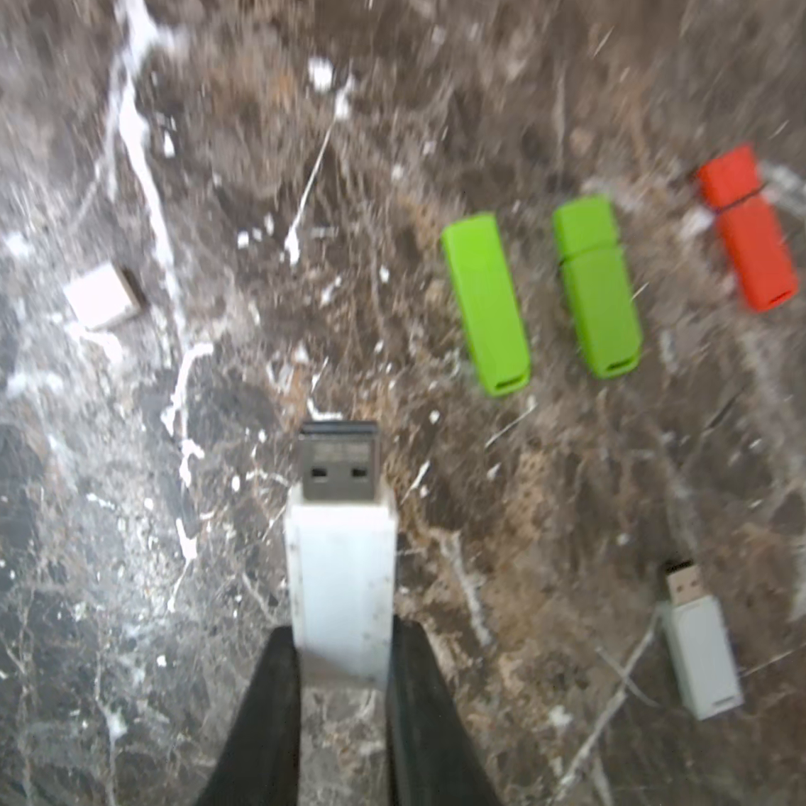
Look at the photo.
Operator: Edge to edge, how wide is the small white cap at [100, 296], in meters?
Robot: About 0.020 meters.
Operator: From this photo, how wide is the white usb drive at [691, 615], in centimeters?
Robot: About 2.1 centimeters.
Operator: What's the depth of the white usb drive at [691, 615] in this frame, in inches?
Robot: About 7.0 inches.
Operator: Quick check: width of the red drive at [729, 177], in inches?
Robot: About 0.8 inches.
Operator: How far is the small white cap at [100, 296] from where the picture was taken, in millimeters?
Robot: About 158 millimeters.
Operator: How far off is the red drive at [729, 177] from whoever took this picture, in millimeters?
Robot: About 172 millimeters.
